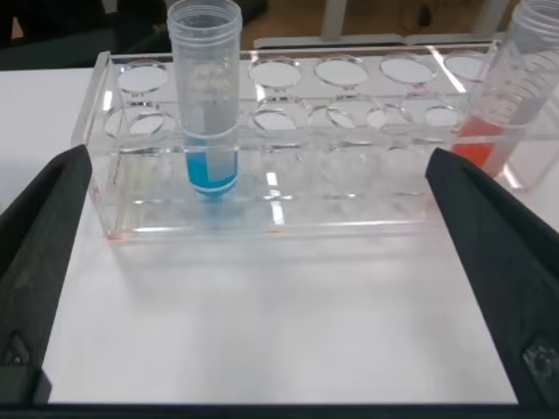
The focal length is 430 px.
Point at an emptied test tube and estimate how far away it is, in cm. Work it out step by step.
Position in the image: (204, 17)
Endpoints: (179, 96), (237, 96)
Apparent span = 237 - 179 = 58 px
Actual span: about 2.6 cm
Depth = focal length * actual span / apparent span = 430 * 2.6 / 58 = 19.3 cm
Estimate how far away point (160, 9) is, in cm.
178.0
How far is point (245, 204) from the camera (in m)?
0.26
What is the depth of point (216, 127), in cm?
19.8
